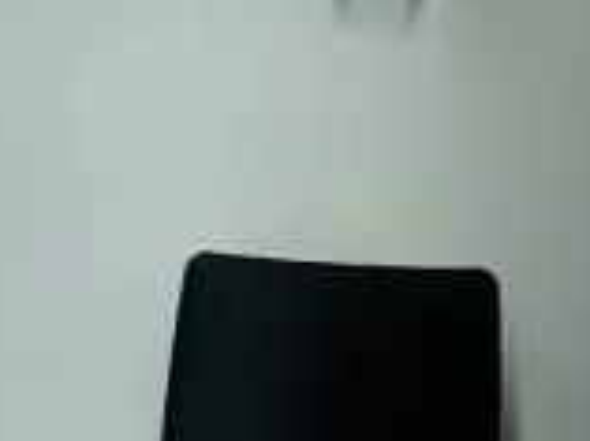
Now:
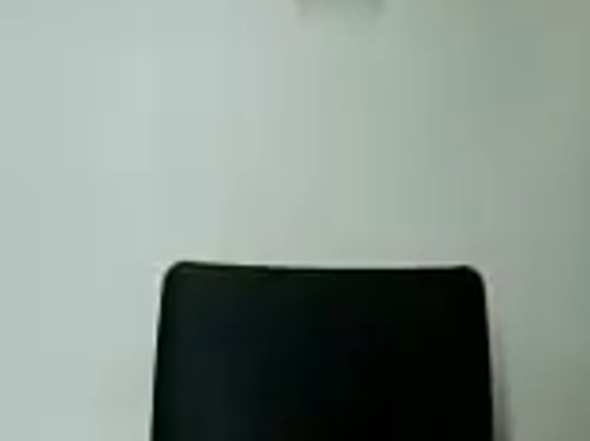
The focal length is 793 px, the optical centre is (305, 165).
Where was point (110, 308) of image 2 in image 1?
[124, 302]
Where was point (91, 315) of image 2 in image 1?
[112, 305]
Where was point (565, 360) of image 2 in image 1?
[577, 368]
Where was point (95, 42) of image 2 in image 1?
[125, 34]
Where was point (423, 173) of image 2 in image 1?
[446, 176]
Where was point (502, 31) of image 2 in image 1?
[530, 36]
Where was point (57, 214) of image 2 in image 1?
[82, 203]
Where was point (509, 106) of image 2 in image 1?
[534, 112]
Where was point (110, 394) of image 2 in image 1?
[127, 383]
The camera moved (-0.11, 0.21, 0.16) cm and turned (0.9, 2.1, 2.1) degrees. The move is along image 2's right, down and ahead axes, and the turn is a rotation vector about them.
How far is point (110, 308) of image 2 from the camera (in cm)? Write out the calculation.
Same point in image 1: (124, 302)
Lens distortion: too large to triangulate
Estimated depth ≈ 14.9 cm
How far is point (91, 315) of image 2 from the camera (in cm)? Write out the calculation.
Same point in image 1: (112, 305)
Lens distortion: too large to triangulate
Estimated depth ≈ 14.7 cm
